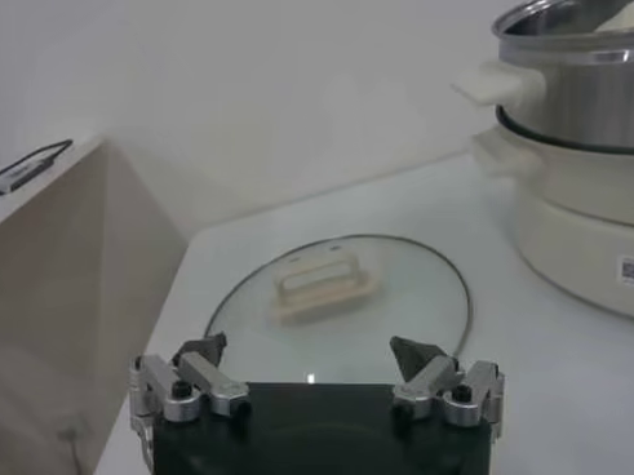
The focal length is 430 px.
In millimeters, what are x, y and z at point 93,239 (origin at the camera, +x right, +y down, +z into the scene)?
(-400, 4, 736)

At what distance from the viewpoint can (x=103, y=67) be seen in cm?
59.8

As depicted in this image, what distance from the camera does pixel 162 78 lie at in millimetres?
608

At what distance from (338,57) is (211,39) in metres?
0.181

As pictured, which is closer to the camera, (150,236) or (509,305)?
(509,305)

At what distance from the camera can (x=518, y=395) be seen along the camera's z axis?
32.1 centimetres

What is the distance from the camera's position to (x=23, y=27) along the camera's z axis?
56.8cm

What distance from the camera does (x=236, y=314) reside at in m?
0.489

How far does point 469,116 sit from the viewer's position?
2.134 ft

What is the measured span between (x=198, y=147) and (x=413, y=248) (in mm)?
373

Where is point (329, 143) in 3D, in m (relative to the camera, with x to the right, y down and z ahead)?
(0.019, -0.146, 0.665)

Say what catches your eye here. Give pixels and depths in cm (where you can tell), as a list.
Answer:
- shiny steel steamer [608,78]: 26.1 cm
- round clear glass cover [337,310]

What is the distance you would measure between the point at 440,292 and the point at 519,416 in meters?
0.144

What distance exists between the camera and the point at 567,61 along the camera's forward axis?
275mm

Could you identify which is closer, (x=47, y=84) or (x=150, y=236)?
(x=47, y=84)

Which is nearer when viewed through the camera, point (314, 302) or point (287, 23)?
point (314, 302)

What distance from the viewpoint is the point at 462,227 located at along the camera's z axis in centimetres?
51.4

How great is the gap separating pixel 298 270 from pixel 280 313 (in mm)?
46
